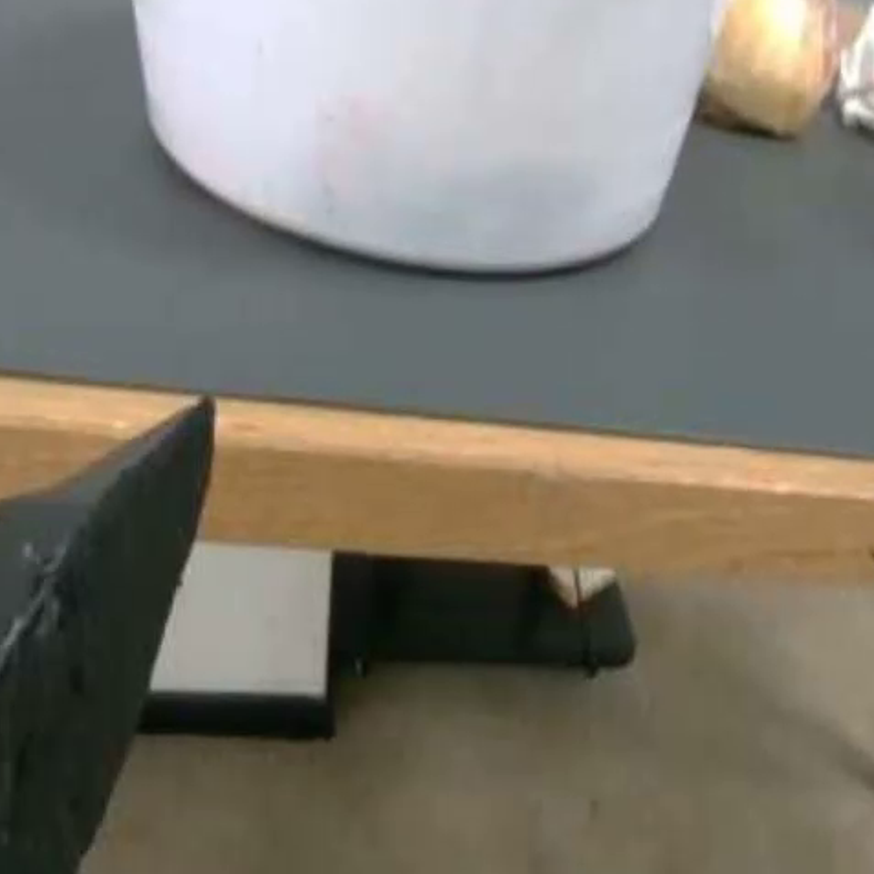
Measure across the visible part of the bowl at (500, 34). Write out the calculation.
Physical size ≈ 17.1 cm
Edge pixels: (138, 34), (710, 34)
Apparent size = 710 - 138 = 572 px
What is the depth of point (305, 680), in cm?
115.9
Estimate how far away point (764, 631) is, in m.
1.455
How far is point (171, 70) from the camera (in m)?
0.261
